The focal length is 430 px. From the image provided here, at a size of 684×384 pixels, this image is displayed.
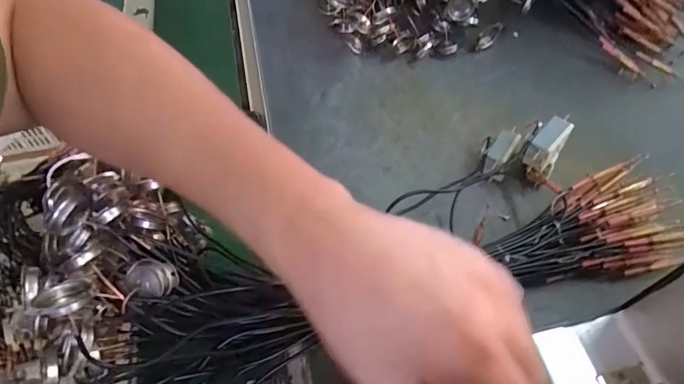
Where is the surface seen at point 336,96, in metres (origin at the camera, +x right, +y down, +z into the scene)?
(-0.006, -0.099, 0.452)

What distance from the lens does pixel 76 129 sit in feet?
0.790

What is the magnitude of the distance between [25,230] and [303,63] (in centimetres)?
49.2

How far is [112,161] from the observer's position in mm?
253

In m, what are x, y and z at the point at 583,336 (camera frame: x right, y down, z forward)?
(0.130, 0.078, 0.233)

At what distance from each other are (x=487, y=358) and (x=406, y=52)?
1.312 feet

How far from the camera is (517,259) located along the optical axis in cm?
31.0

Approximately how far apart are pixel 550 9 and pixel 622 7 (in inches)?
3.10

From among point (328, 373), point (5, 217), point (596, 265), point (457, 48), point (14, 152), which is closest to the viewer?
point (328, 373)

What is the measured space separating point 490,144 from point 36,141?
1.208 metres

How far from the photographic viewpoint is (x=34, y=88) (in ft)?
0.748

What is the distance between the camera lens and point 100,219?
0.806 feet

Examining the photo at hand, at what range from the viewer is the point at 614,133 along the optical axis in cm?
46.2

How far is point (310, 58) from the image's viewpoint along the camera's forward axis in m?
0.466

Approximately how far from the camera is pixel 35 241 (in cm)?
62.1

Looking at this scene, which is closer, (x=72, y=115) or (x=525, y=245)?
(x=72, y=115)

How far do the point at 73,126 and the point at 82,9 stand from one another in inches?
2.43

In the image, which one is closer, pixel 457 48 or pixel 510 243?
pixel 510 243

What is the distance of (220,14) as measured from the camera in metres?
0.956

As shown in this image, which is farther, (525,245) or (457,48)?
(457,48)

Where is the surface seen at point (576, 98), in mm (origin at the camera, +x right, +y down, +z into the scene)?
(263, -105, 485)

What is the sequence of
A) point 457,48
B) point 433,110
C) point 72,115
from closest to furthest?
point 72,115, point 433,110, point 457,48

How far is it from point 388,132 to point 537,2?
0.818 ft
